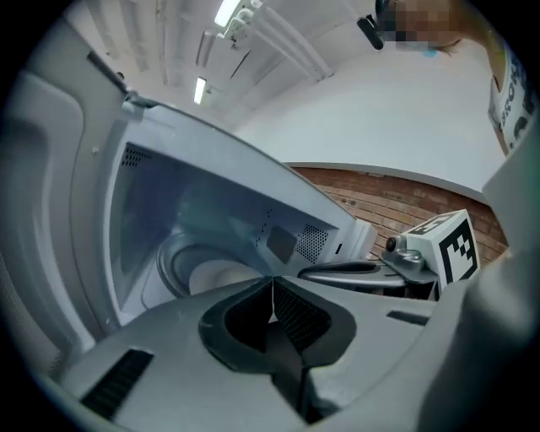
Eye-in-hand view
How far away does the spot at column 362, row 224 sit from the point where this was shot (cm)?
21.5 cm
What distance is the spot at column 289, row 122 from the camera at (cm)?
143.8 cm
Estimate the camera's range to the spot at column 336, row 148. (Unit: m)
0.866 m
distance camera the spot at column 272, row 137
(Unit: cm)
165.0 cm
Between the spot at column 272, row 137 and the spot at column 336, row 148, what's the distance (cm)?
108.1 cm
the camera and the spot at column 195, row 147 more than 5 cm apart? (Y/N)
Y
